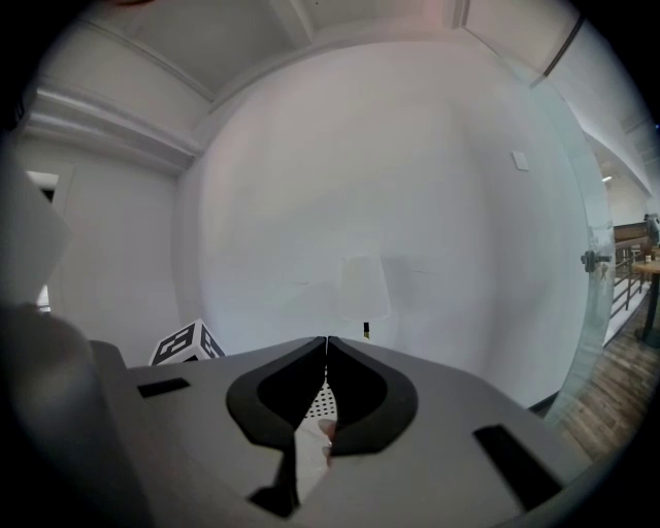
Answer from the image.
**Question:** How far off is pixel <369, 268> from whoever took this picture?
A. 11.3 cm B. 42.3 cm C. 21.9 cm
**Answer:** B.

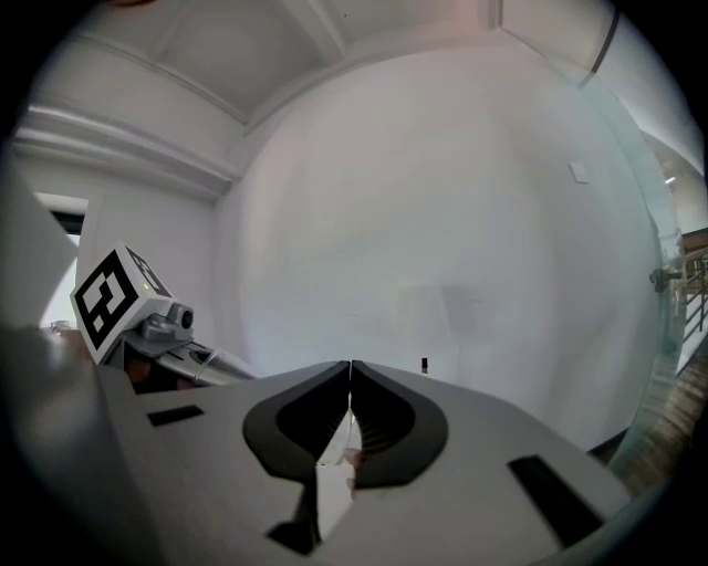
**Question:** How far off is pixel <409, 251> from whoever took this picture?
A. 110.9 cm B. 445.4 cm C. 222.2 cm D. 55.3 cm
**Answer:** D.

